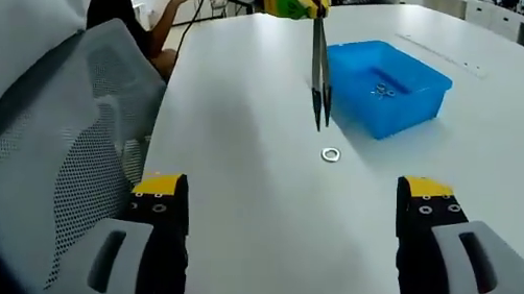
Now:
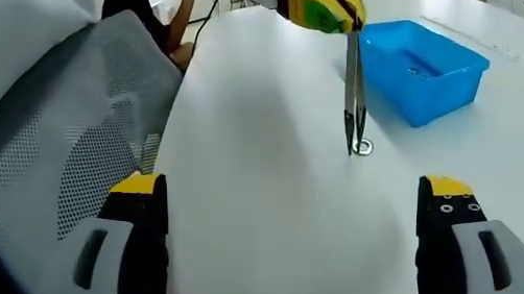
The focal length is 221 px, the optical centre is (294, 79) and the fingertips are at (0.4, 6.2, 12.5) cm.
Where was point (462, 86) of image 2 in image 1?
[426, 103]
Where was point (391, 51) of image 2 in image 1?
[361, 69]
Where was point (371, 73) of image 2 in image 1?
[339, 88]
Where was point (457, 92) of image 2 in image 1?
[420, 108]
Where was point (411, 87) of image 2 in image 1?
[377, 102]
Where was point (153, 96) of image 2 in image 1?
[137, 102]
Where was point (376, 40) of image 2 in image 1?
[347, 58]
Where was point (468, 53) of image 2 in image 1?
[432, 73]
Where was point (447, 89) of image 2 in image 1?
[411, 105]
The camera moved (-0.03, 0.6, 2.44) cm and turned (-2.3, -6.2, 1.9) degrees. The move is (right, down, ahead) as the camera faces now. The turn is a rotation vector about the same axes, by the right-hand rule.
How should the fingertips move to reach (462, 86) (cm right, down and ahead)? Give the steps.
Same point in image 1: (426, 103)
Lens distortion: too large to triangulate
Depth ≈ 17.2 cm
Right of the camera ≈ 16.6 cm
Down from the camera ≈ 0.6 cm
From the fingertips = (right, down, depth) - fingertips = (16.6, 0.6, 17.2) - (0.4, 6.2, 12.5) = (16.2, -5.6, 4.7) cm
Between the fingers? no
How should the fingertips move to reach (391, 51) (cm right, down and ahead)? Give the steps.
Same point in image 1: (361, 69)
Lens distortion: small
Corrected for the turn = (361, 69) rotated by (2.3, 6.2, -1.9) degrees = (388, 57)
Parallax in y = 57 - 51 = 6 px, too small to triangulate
Depth ≈ 32.2 cm
Right of the camera ≈ 15.3 cm
Down from the camera ≈ -4.4 cm
From the fingertips = (right, down, depth) - fingertips = (15.3, -4.4, 32.2) - (0.4, 6.2, 12.5) = (14.9, -10.6, 19.7) cm
Between the fingers? no
